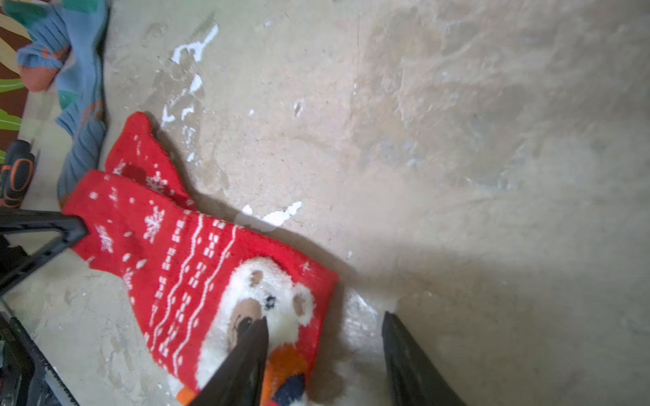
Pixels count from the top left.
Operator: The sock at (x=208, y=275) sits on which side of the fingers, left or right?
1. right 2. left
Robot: 2. left
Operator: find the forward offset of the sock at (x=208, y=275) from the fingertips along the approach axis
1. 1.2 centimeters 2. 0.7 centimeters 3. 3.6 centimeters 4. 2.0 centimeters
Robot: 3. 3.6 centimeters
